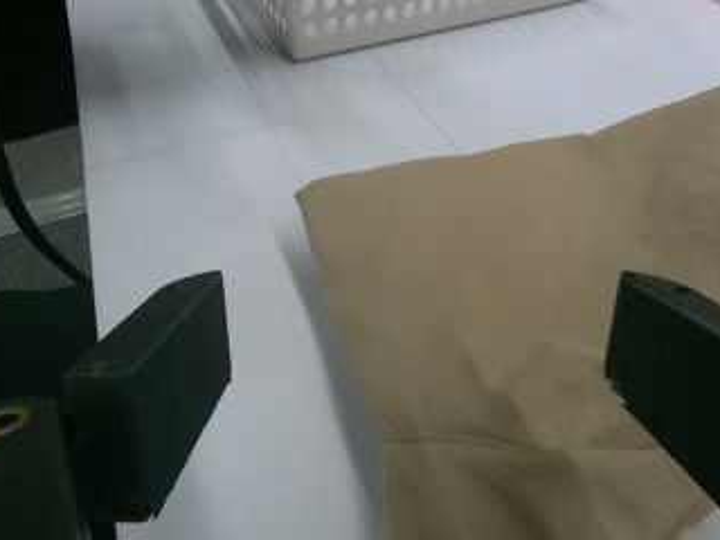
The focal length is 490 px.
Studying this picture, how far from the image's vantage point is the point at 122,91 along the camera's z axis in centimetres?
32.7

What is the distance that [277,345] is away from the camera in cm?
20.3

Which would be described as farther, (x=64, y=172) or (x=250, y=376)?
(x=64, y=172)

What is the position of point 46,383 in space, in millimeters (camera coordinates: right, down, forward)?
(-186, 68, 293)

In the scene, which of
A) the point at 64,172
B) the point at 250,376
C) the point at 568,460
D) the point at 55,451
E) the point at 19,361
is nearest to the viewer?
the point at 55,451

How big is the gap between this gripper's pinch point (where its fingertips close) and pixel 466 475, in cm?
5.0

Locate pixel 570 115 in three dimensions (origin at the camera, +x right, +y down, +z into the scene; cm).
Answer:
(13.2, -9.6, 30.1)

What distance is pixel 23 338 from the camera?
31.4 centimetres

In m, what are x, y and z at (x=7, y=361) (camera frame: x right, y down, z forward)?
(-0.214, 0.055, 0.301)

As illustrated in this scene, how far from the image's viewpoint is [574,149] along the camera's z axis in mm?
239

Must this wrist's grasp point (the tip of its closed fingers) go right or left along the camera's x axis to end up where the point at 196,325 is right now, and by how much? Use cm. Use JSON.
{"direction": "left", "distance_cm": 4.0}

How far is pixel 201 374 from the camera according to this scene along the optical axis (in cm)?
8.6

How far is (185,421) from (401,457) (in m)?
0.072

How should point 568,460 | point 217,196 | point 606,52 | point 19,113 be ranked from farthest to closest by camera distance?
1. point 19,113
2. point 606,52
3. point 217,196
4. point 568,460

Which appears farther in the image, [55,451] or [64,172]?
[64,172]

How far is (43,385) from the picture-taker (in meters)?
0.293

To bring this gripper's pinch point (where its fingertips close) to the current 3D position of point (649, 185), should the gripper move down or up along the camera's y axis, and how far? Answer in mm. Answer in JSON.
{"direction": "up", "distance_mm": 41}

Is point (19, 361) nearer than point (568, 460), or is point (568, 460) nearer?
point (568, 460)

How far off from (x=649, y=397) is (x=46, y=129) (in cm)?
137.7

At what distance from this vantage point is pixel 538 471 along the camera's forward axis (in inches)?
4.60

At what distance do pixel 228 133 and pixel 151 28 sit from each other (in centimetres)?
16.1

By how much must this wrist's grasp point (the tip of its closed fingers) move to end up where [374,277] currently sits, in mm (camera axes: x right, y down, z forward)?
(-7, -4, 58)

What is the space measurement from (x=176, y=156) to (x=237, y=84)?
7.9cm

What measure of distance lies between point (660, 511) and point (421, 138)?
8.88 inches

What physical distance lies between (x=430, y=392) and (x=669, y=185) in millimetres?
133

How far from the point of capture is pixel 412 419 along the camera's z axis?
138mm

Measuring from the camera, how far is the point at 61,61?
103.2 centimetres
